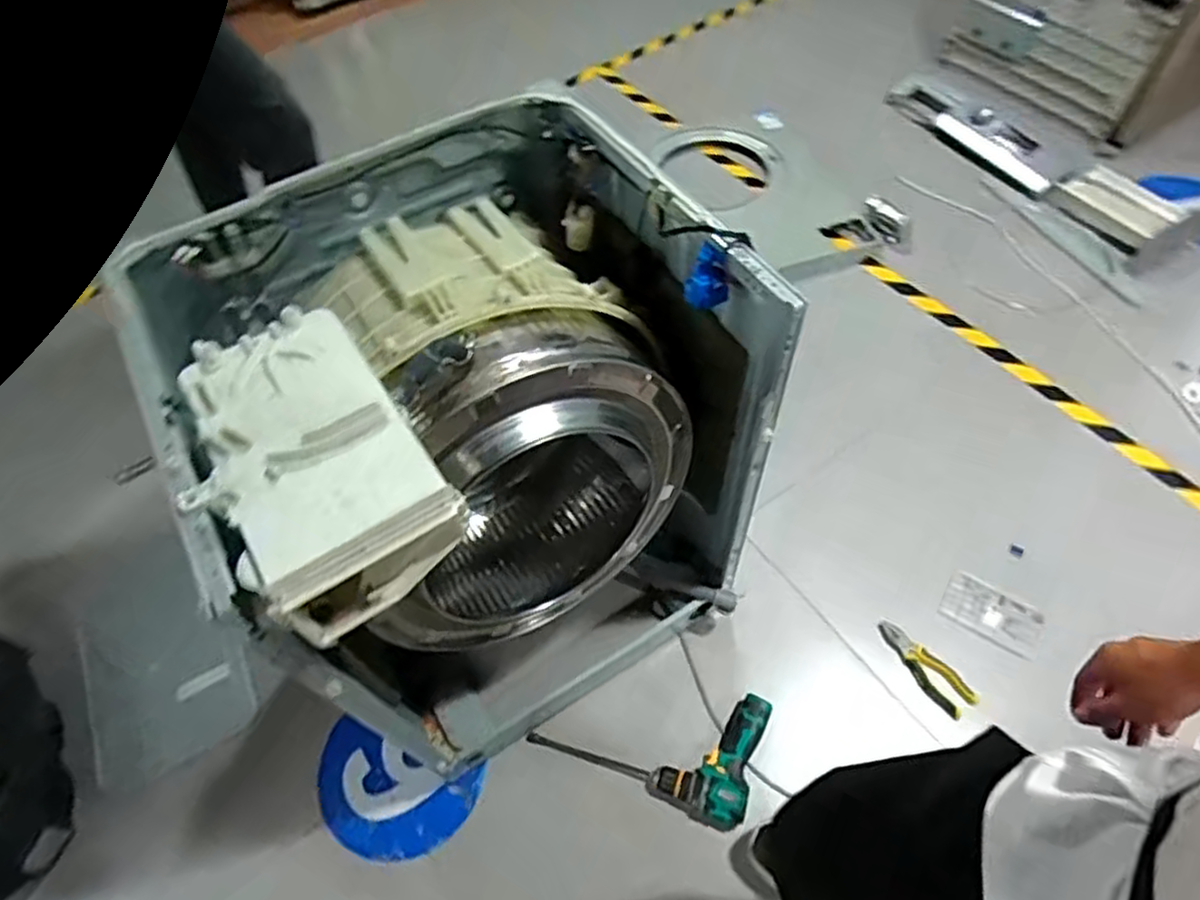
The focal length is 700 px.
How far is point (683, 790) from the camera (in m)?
1.179
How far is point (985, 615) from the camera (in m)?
1.299
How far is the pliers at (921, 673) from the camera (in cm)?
126.3
